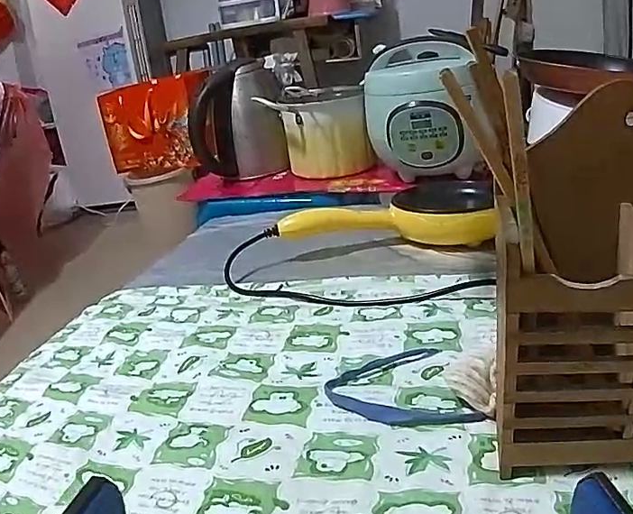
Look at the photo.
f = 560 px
What's the z-distance of the surface at (6, 52) from the camera? No need to be exact. -> Maybe 2503 millimetres.
Is the separation between the surface at (528, 58) and the camera under 500 millimetres? -> No
Give me the range from the camera to the surface at (63, 101). No need to be exact. -> Somewhere near 2357 millimetres.
Does the surface at (582, 462) appear closer to the camera than the surface at (253, 442) in this picture? -> Yes
Distance of the surface at (183, 470) from the lens? No need to be exact. -> About 303 millimetres.
